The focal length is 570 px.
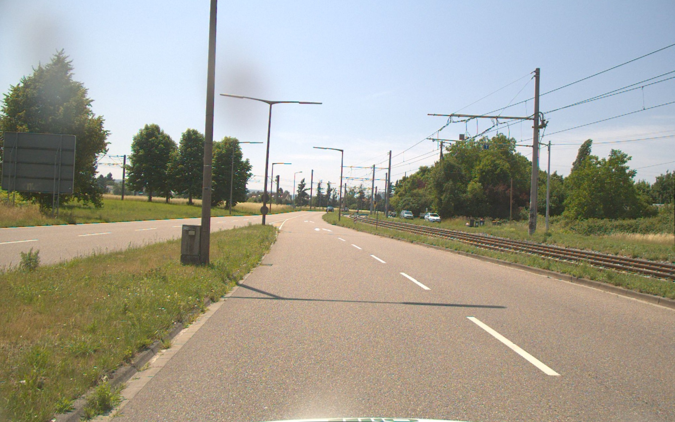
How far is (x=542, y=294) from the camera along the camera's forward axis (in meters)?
10.9

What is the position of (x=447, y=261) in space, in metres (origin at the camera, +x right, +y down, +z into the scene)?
(3.30, 1.64, 18.01)

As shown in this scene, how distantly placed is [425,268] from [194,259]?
20.0ft

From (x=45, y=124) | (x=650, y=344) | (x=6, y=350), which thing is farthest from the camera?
(x=45, y=124)

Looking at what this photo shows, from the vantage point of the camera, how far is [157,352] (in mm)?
5851

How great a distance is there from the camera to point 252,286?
1120 centimetres

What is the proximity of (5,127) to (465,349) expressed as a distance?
1386 inches

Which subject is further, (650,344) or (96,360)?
(650,344)

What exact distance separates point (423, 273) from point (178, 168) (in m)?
70.1

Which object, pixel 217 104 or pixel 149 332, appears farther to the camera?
pixel 217 104

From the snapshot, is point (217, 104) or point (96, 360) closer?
point (96, 360)

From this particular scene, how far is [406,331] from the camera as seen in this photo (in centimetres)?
718

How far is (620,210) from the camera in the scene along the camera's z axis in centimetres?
5952

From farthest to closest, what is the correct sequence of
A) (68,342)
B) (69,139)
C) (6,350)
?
(69,139), (68,342), (6,350)

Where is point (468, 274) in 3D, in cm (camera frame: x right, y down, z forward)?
(317, 161, 1438)

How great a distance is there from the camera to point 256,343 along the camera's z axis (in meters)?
6.50

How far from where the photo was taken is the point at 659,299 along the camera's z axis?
10.2 m

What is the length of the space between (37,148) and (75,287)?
87.9 ft

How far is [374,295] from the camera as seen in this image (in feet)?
33.3

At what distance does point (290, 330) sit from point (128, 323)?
76.1 inches

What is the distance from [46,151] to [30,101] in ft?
15.8

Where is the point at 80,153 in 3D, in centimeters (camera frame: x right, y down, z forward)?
(-1652, -324, 3574)

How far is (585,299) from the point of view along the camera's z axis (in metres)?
10.3
